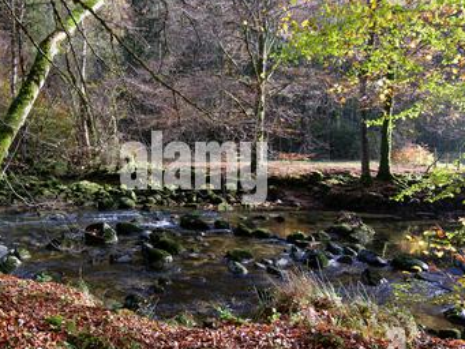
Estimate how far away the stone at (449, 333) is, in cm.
629.3
